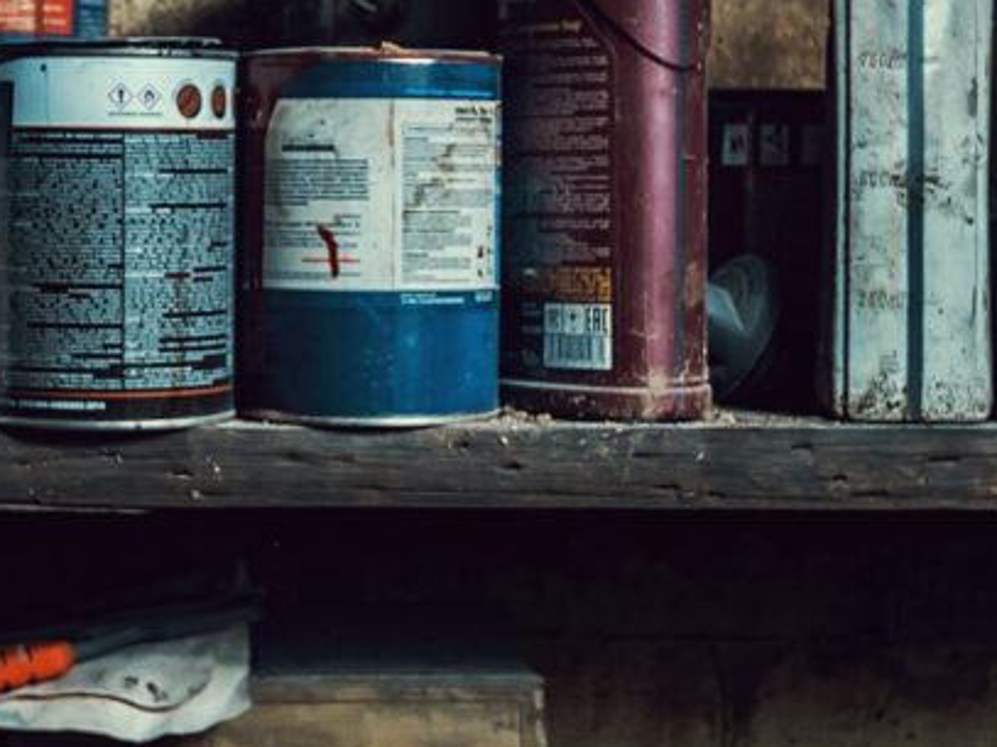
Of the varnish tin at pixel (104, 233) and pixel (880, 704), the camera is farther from pixel (880, 704).
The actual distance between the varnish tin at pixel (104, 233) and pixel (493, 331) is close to 14 centimetres.
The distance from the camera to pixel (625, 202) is 122 centimetres.
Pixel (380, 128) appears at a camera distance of 120 centimetres.
